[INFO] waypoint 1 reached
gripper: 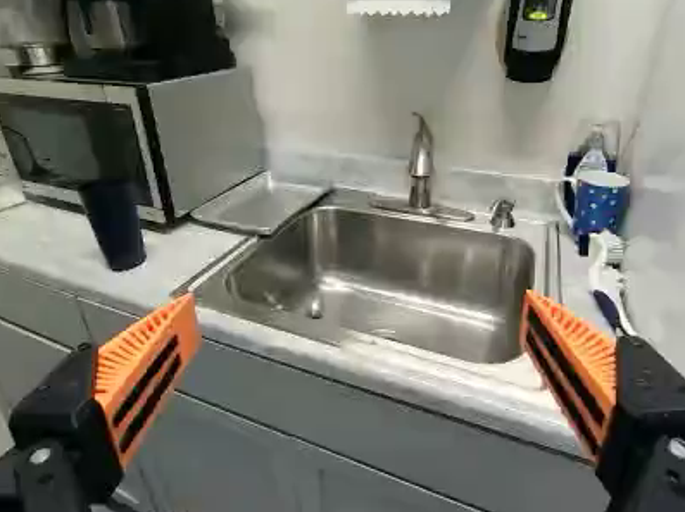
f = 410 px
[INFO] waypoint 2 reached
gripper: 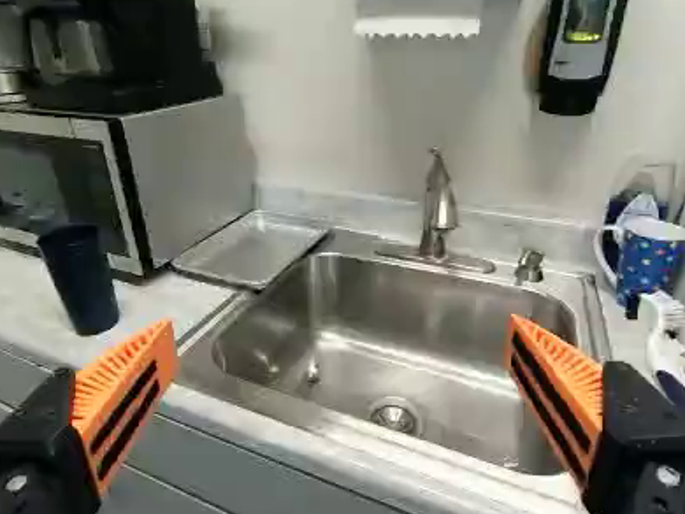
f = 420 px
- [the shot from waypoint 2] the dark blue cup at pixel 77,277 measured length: 174 mm
